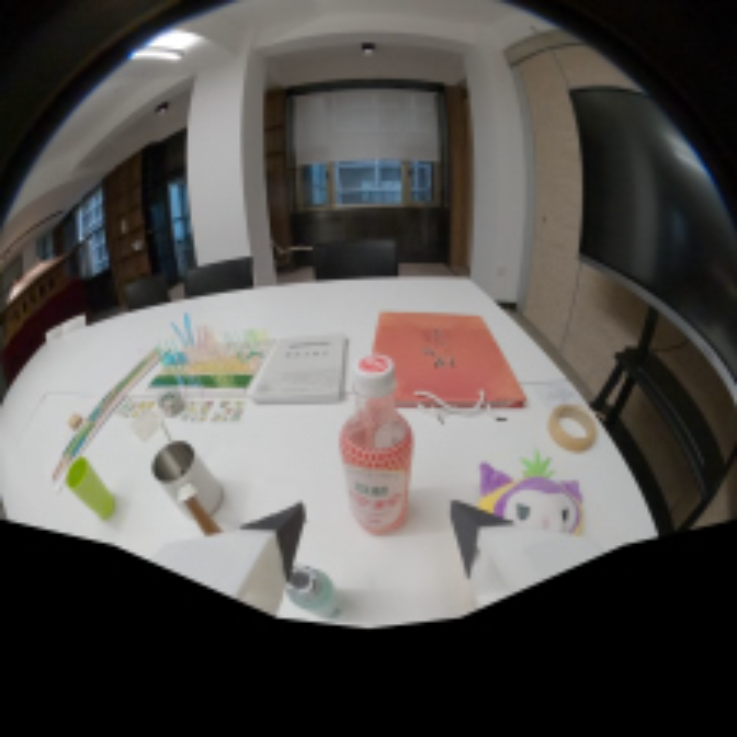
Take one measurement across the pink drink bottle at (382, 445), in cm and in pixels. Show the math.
True size ≈ 5.9 cm
Edge pixels: (340, 445), (412, 445)
Size in pixels = 412 - 340 = 72 px
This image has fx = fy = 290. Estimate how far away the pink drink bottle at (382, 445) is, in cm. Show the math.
Distance = focal length * true size / size in pixels = 290 * 5.9 / 72 = 23.8 cm
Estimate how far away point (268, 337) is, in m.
0.743
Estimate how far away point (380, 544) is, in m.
0.292
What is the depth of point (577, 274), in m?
1.638
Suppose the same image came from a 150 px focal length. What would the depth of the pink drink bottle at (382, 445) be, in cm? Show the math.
Distance = focal length * true size / size in pixels = 150 * 5.9 / 72 = 12.3 cm
